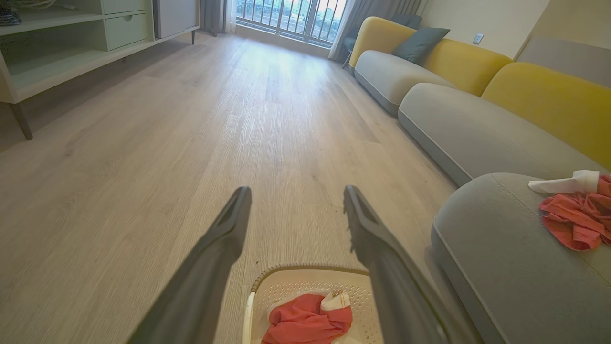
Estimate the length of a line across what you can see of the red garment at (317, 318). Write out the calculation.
Actual size ≈ 17.0 cm
Endpoints: (269, 318), (352, 318)
Size in pixels = 352 - 269 = 83 px
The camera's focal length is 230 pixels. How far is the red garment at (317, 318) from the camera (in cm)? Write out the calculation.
Depth = focal length · actual size / size in pixels = 230 · 17.0 / 83 = 47.1 cm
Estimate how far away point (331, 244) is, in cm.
72.4
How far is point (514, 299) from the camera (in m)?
0.466
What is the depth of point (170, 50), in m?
2.006
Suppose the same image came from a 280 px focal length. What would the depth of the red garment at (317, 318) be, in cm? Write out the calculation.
Depth = focal length · actual size / size in pixels = 280 · 17.0 / 83 = 57.3 cm
